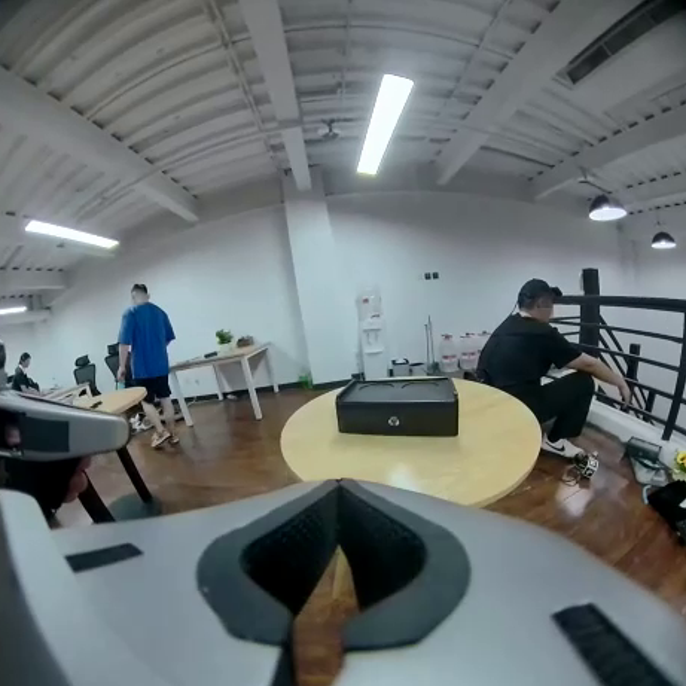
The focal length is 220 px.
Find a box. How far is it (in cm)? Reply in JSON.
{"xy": [396, 406], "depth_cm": 41.4}
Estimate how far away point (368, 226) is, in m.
2.664
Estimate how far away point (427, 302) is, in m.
2.896
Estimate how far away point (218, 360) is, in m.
2.108
